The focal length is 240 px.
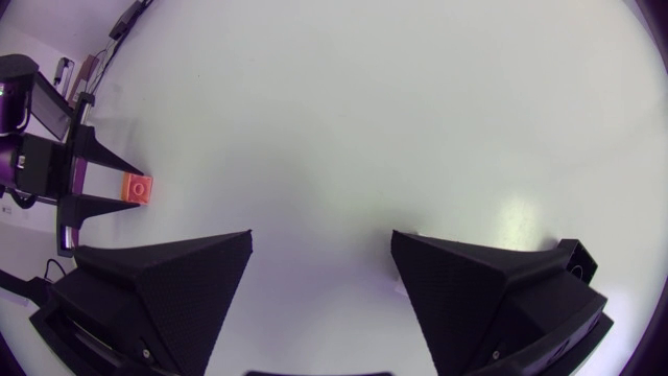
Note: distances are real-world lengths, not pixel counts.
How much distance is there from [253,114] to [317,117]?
0.058 meters

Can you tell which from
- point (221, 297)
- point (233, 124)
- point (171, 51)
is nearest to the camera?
point (221, 297)

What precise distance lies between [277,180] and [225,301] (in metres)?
0.093

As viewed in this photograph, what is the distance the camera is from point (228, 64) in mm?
209

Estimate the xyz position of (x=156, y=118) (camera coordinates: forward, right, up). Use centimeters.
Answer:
(24.4, -21.8, 7.4)

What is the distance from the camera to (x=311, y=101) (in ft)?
0.540

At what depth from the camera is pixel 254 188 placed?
6.55 inches

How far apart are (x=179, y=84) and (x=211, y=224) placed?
18.8cm

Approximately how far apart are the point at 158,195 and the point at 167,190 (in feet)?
0.067

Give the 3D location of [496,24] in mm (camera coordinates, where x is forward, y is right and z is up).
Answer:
(126, 139, 123)

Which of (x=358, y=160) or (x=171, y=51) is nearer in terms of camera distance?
(x=358, y=160)

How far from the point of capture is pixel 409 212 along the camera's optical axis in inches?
5.05

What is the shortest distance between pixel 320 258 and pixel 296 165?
62 millimetres

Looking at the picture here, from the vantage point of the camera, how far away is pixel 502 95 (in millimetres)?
119

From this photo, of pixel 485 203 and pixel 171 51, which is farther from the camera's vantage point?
pixel 171 51

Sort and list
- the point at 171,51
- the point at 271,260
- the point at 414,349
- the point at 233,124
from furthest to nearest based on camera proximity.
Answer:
the point at 171,51
the point at 233,124
the point at 271,260
the point at 414,349

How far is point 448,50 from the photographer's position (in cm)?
13.7

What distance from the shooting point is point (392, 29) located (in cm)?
15.5

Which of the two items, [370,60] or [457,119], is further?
[370,60]

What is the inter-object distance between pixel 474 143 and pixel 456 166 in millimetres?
19

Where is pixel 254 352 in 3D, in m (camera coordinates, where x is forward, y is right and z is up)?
(0.141, -0.055, -0.137)

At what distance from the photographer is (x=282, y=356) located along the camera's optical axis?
134mm

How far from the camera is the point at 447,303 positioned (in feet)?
0.210
